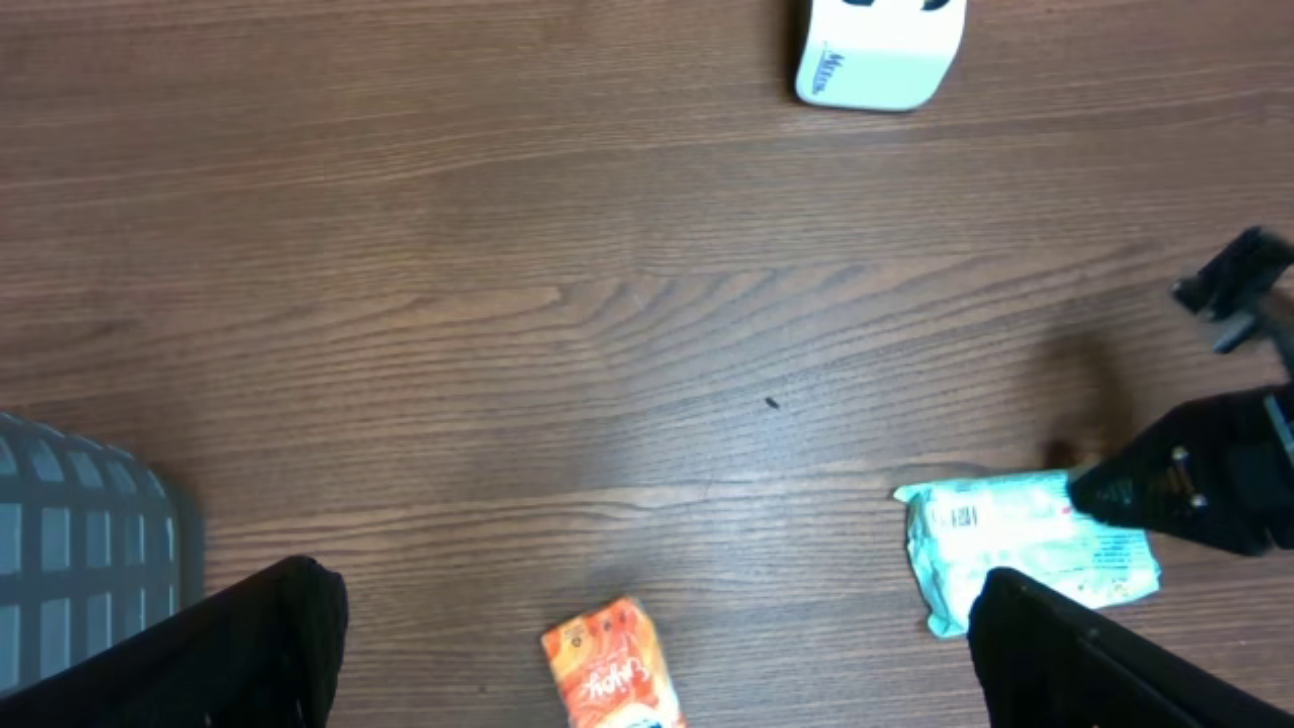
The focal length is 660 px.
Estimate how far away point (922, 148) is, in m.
0.426
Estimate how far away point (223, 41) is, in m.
0.432
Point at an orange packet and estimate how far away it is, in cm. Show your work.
Pixel: (603, 648)
Endpoints: (561, 693), (663, 659)
Apparent size = √((663 − 561)² + (693 − 659)²) = 108 px
True size ≈ 5.2 cm
Distance from the camera = focal length × true size ÷ apparent size = 660 × 5.2 ÷ 108 = 31.8 cm
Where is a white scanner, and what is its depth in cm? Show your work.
Pixel: (882, 43)
Endpoints: (803, 55), (955, 55)
Apparent size = 955 − 803 = 152 px
True size ≈ 8.8 cm
Distance from the camera = focal length × true size ÷ apparent size = 660 × 8.8 ÷ 152 = 38.2 cm
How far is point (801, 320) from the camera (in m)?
0.395
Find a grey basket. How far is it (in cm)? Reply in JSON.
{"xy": [102, 528], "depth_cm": 26.1}
